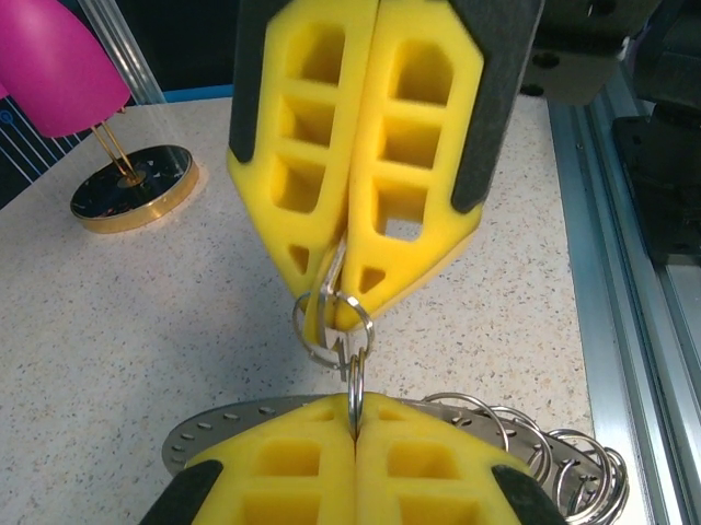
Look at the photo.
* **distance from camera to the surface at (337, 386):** 11.7 inches
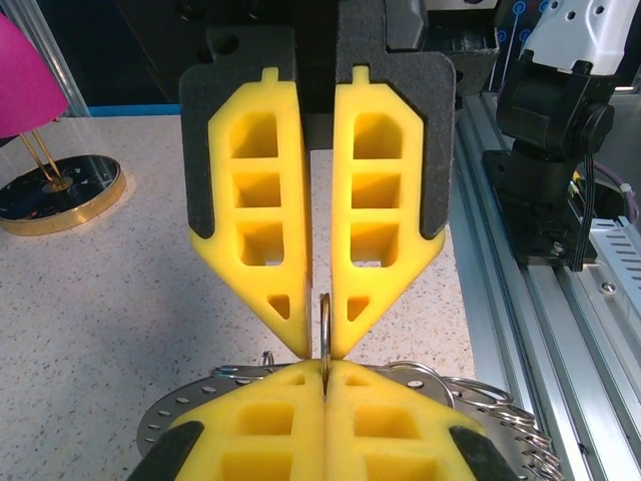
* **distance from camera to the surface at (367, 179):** 3.4 inches
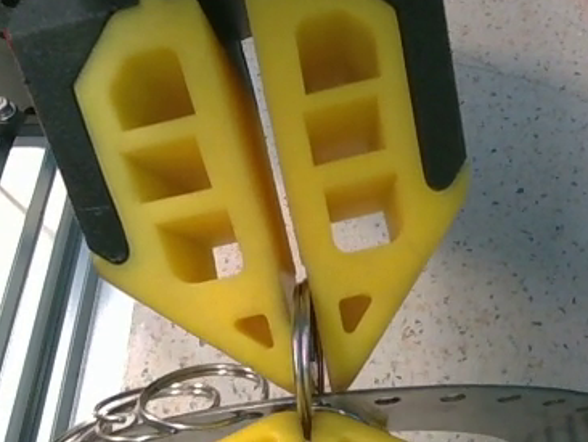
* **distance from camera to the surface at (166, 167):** 3.8 inches
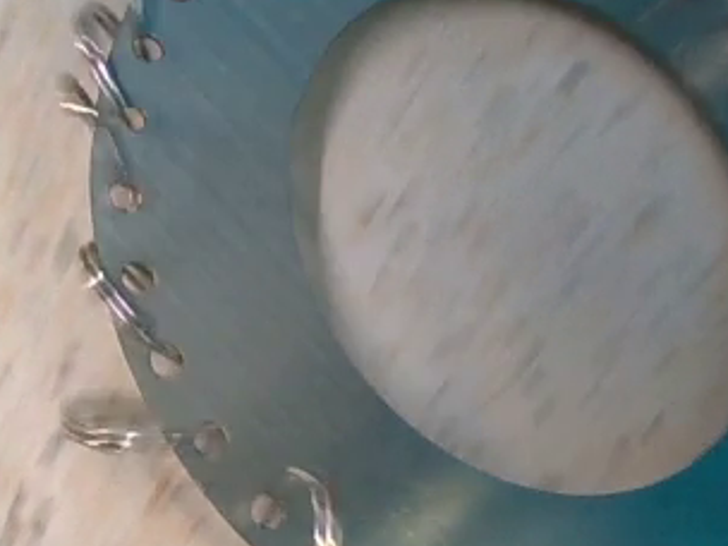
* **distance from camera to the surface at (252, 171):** 5.8 inches
